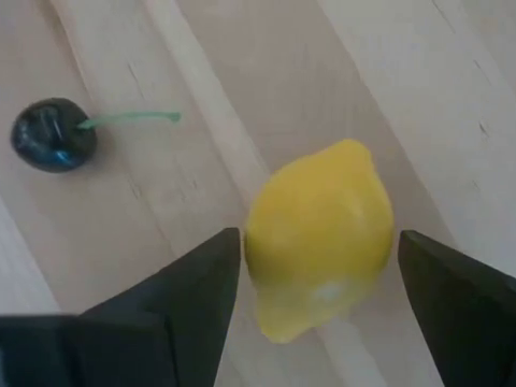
Query: If the photo were cut along a vertical line running between the yellow lemon at [318, 239] and the dark cherry at [51, 133], which piece would hold the dark cherry at [51, 133], the right or left one? Answer in JSON.
Result: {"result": "left"}
Query: Suppose the dark cherry at [51, 133] is pushed on its left side, camera view. Does it slide toward the yellow lemon at [318, 239]? Answer in JSON.
Result: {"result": "yes"}
